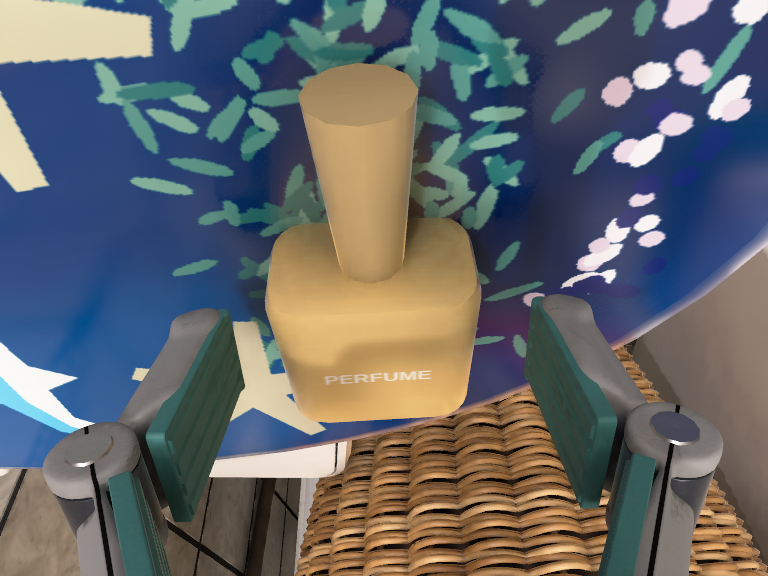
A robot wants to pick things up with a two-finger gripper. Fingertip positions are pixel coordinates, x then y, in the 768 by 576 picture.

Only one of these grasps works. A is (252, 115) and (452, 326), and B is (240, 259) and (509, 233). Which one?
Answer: B

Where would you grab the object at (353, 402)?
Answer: [[229, 253], [517, 241]]

